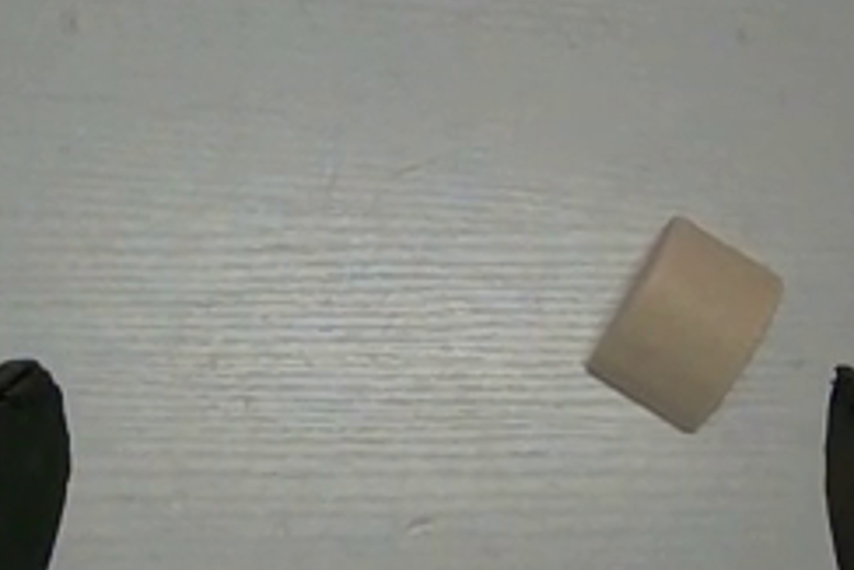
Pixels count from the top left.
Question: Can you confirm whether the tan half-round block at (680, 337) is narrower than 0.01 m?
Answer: No.

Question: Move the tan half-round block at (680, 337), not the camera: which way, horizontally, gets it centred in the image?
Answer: Left.

